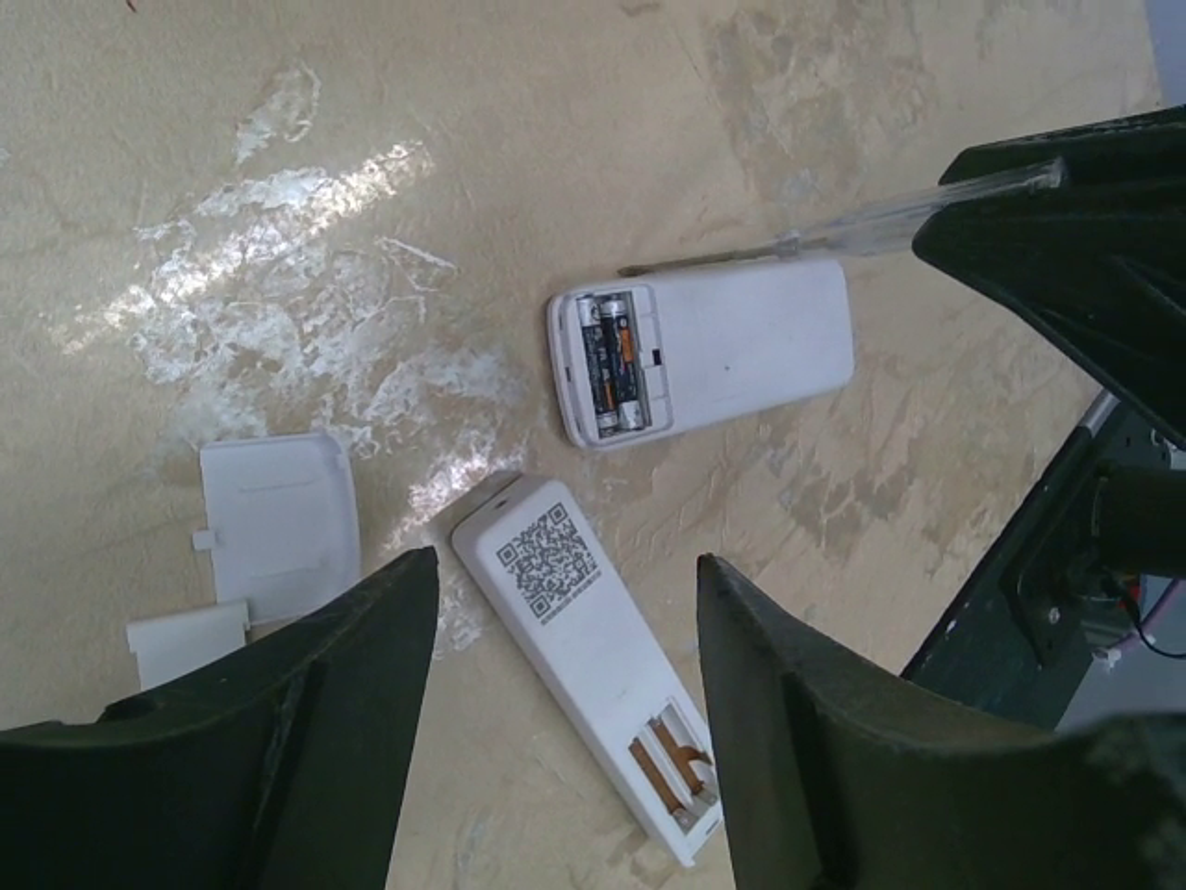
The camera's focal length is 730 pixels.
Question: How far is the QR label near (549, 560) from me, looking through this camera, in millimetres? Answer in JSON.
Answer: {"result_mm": 215}

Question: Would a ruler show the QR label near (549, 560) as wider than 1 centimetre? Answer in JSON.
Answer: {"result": true}

